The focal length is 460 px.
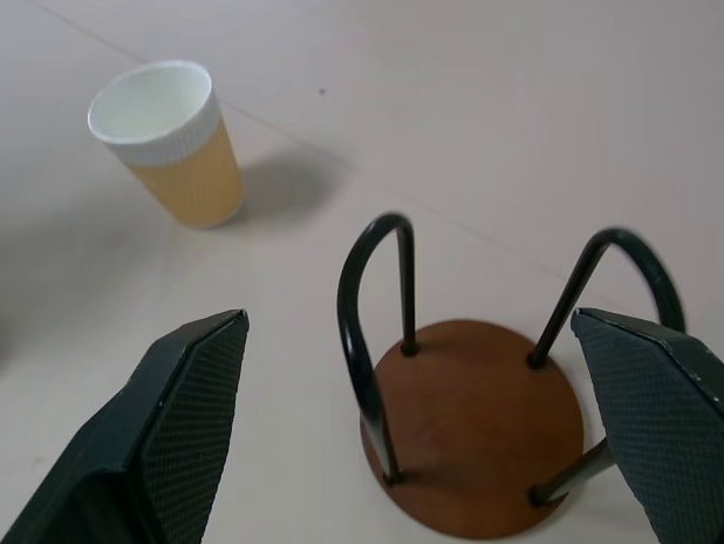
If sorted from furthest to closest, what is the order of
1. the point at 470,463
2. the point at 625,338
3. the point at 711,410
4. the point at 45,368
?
the point at 45,368, the point at 470,463, the point at 625,338, the point at 711,410

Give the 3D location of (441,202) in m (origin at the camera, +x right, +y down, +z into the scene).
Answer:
(0.053, -0.046, 0.308)

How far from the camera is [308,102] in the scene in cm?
37.7

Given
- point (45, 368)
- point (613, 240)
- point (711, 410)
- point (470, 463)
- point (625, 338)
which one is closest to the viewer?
point (711, 410)

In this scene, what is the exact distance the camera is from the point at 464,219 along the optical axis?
29.7 centimetres

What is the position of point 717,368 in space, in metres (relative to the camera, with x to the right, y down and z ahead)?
(0.054, 0.015, 0.069)

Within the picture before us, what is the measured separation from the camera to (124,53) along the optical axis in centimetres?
45.2

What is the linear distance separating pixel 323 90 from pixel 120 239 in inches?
7.80

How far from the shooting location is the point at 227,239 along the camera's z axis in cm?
30.8

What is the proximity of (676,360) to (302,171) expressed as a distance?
293mm

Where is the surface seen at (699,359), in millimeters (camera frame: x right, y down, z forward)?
(52, 14, 71)

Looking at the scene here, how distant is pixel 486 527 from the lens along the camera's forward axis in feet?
0.623

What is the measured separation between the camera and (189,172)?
27.5 centimetres

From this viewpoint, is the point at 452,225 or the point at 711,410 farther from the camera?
the point at 452,225

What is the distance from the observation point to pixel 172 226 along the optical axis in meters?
0.319

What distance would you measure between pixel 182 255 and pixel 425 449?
0.199 m

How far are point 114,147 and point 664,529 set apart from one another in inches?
10.98

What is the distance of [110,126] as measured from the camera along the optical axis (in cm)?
26.4

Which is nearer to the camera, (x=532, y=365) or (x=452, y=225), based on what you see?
(x=532, y=365)

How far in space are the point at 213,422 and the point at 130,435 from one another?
2.1 cm

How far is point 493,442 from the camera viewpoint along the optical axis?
0.206 metres

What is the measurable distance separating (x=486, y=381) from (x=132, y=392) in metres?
0.185
